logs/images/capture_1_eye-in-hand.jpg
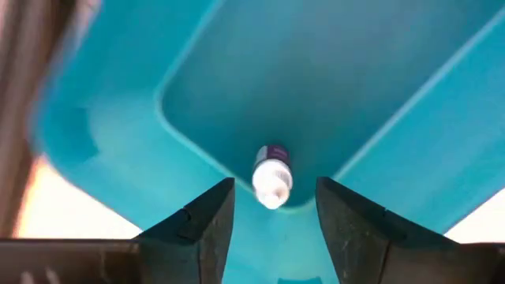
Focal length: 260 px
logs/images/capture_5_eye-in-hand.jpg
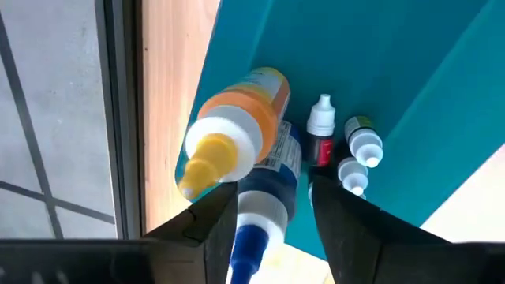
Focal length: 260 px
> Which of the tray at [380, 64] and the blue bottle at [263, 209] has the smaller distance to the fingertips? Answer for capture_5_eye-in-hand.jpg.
The blue bottle.
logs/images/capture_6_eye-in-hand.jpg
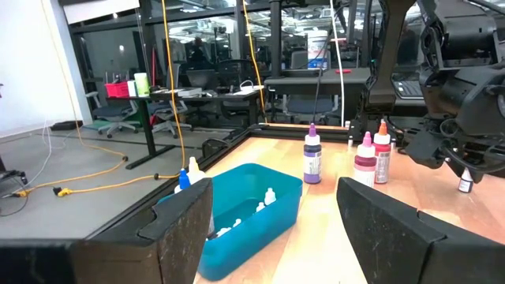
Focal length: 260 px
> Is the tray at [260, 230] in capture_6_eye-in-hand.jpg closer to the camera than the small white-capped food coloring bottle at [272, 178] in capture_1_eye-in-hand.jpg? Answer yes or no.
No.
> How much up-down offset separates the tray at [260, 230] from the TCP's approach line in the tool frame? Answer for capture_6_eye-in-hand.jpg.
Down 15.7 cm.
